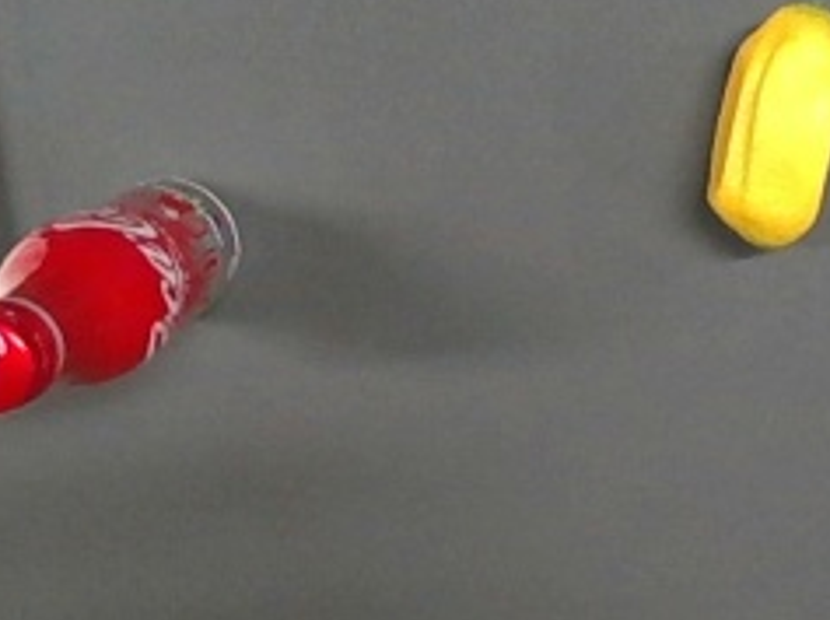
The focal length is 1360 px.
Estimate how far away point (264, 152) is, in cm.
50.6
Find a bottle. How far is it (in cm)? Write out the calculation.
Pixel: (96, 288)
Edges: (50, 226), (123, 373)
Size in the image = √((123 − 50)² + (373 − 226)²) = 164 px
True size ≈ 4.9 cm
Depth = focal length × true size / size in the image = 1360 × 4.9 / 164 = 40.6 cm
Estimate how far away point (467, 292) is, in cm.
52.1
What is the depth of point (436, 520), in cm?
55.3
